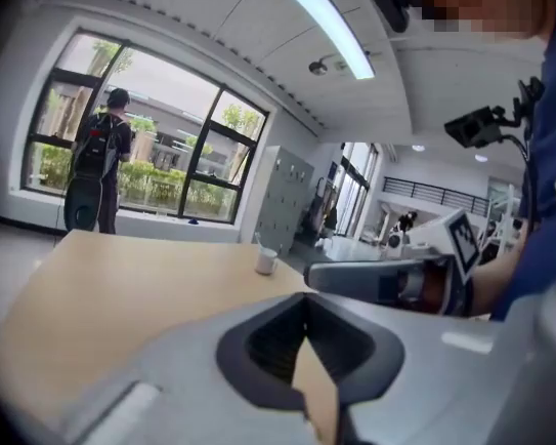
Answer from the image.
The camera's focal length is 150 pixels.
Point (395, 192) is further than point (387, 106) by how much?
Point (395, 192) is 2.76m farther back.

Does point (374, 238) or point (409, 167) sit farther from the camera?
Point (374, 238), by depth.

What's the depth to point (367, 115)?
Roughly 1.88m from the viewpoint.

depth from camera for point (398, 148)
It's about 4.13m away.

